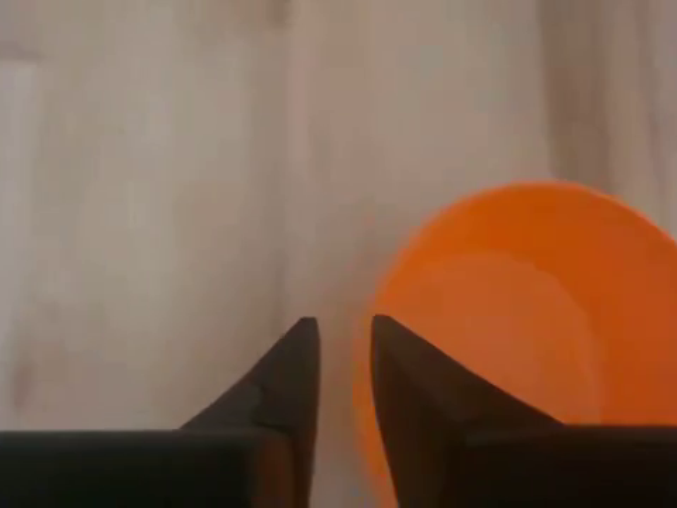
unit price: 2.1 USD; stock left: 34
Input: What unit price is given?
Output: The unit price given is 2.1 USD.
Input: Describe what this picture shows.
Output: A blurry view from above shows a round orange bowl on a pale wooden surface, with the dark jaws of a gripper in front.
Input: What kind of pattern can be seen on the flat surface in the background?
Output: It has a pale wood pattern with streaks and plank-like bands.
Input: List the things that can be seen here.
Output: An orange bowl, a wooden surface and a dark two-jawed gripper are in view.
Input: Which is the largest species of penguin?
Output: The emperor penguin
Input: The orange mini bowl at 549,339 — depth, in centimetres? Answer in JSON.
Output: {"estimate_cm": 17.1}
